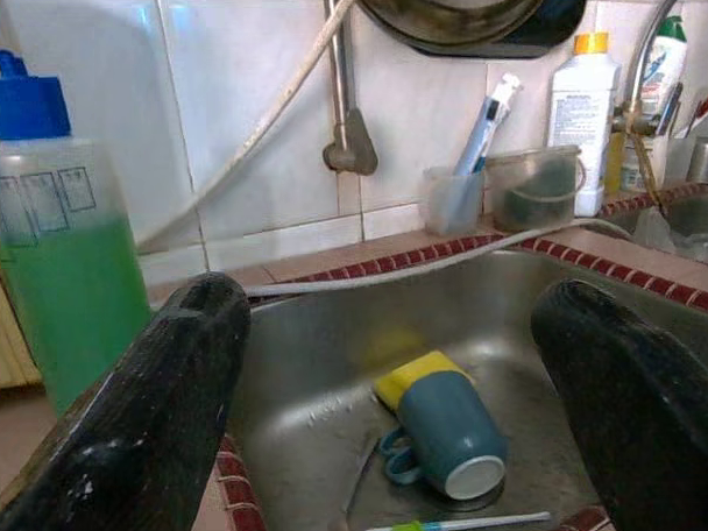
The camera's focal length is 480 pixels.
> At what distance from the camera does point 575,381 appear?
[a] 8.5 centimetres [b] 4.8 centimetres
a
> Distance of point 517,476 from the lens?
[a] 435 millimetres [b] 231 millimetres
a
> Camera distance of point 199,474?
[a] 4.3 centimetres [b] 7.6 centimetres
b
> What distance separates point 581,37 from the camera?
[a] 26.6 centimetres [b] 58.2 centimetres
b
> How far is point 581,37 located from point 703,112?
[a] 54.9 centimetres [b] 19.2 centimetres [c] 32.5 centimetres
c
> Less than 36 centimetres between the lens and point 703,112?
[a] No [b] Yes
a
